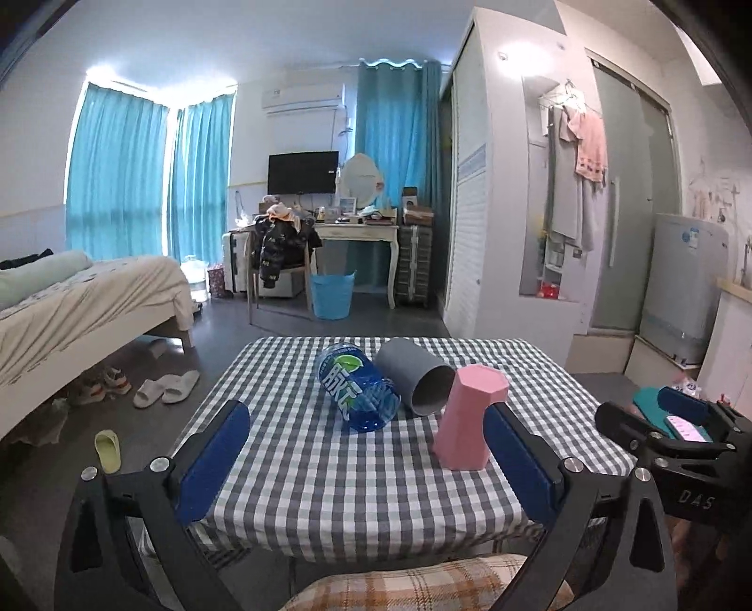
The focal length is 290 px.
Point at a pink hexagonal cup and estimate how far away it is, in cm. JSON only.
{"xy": [460, 448], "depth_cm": 24.7}
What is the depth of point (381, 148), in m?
2.46
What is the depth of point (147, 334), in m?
1.45
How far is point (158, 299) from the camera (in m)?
1.27
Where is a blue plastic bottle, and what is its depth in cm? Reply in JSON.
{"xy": [366, 399], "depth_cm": 29.2}
